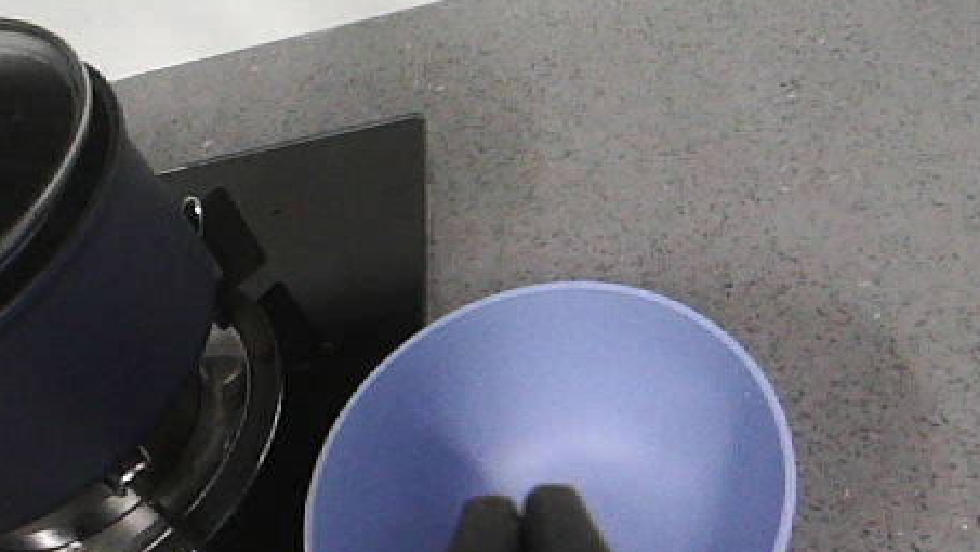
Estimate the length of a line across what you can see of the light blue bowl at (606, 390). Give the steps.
True size: about 14.8 cm
Edges: (314, 479), (794, 476)
Size in the image = sqrt((794 - 314)^2 + (479 - 476)^2) = 480 px
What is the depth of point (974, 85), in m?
0.480
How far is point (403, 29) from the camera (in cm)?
60.7
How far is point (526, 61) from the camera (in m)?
0.563
